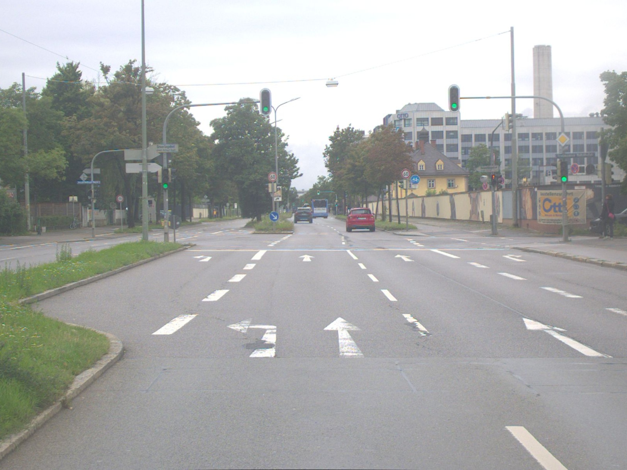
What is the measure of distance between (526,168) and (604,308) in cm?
5658

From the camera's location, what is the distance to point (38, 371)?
997 centimetres

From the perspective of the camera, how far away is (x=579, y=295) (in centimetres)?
2355

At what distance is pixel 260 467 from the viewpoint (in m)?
7.98

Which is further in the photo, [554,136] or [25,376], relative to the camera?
[554,136]

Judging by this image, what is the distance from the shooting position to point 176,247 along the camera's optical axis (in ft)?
144

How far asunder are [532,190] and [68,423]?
68.5m

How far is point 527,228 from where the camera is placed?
74.2 m

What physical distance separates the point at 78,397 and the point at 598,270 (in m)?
23.7

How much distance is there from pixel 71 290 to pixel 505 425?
1539 centimetres

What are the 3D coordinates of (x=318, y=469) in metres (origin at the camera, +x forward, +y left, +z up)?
(8.07, -0.03, -1.40)

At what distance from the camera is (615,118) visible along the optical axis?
181 ft

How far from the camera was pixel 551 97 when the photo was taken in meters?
52.3

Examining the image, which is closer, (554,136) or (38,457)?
(38,457)

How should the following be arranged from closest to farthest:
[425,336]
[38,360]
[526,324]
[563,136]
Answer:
[38,360] → [425,336] → [526,324] → [563,136]

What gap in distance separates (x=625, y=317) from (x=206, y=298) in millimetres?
7345

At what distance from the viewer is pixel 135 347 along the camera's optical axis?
1434 cm

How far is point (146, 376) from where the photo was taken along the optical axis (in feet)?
40.0

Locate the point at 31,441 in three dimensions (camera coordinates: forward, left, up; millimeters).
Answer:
(8499, 1786, -1306)

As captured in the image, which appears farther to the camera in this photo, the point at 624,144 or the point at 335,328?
the point at 624,144

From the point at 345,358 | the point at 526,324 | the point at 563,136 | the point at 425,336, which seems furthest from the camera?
the point at 563,136

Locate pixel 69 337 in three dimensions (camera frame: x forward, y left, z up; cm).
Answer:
(1418, 259, -108)

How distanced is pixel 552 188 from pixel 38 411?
6322 cm
